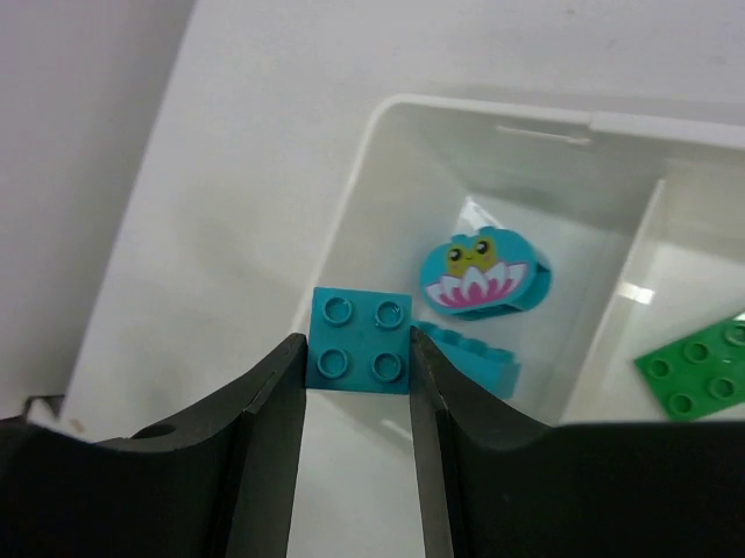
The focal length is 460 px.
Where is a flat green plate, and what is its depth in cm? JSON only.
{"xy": [696, 370], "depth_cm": 19.0}
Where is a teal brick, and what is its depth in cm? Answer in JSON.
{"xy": [360, 353], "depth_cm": 13.8}
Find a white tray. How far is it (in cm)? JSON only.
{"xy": [384, 116], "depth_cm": 20.6}
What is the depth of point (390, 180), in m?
0.223
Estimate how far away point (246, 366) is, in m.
0.365
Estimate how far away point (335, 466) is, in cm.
30.2
